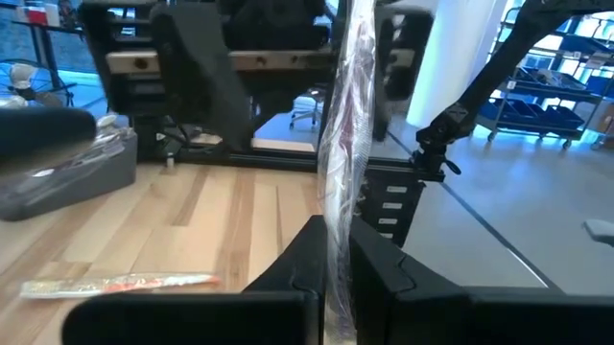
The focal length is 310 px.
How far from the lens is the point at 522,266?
187.3 cm

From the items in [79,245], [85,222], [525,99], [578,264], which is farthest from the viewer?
[525,99]

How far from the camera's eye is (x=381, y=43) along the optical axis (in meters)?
0.174

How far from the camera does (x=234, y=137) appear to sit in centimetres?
12.5

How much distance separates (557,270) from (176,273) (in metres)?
2.327

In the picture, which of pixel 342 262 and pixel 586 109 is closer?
pixel 342 262

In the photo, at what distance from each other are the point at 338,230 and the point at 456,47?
4.363 meters

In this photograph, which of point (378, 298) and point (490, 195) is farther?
point (490, 195)

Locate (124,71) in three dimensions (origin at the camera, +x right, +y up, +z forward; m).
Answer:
(-0.093, 0.052, 0.155)

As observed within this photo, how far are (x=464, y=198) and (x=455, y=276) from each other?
3.773 feet

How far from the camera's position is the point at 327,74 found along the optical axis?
18.9cm

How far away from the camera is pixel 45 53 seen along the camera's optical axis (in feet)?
11.519

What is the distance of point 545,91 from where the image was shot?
4.357 metres

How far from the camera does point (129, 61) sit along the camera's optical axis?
152mm

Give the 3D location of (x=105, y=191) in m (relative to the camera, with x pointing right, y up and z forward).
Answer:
(-0.322, -0.025, 0.487)

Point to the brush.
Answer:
(346, 145)

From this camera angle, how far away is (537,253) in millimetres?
2041

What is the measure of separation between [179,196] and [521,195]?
328.1 cm
